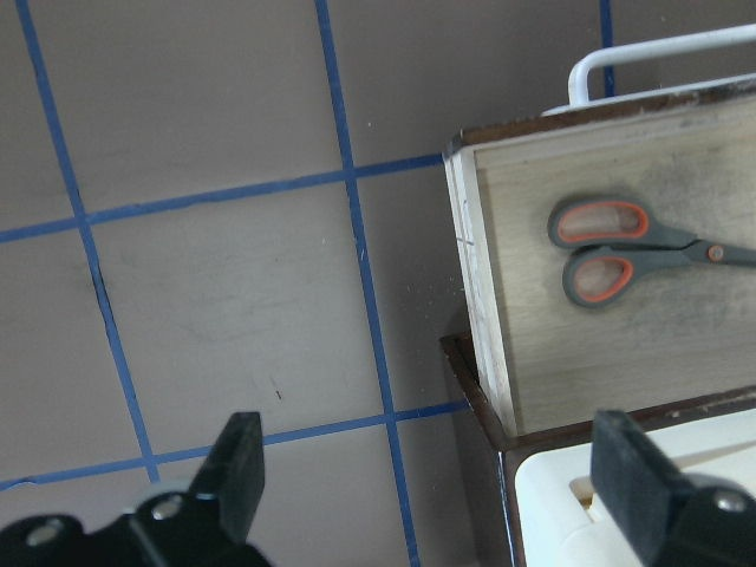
Test item: indicate whether the scissors is located left or right of the gripper.
Right.
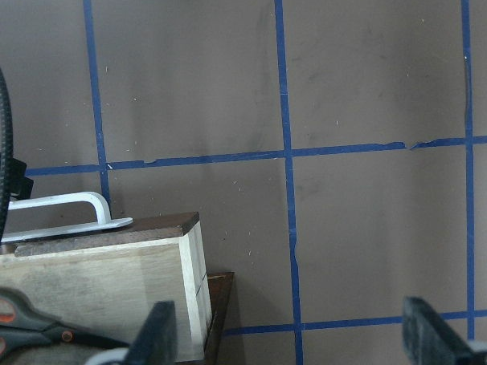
Test item: indicate whether the scissors near (24,328) is located left or right of the gripper.
Left.
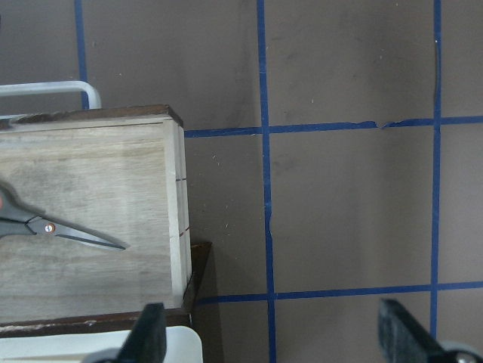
Test item: indicate whether the scissors is located left or right of the gripper.
Left.
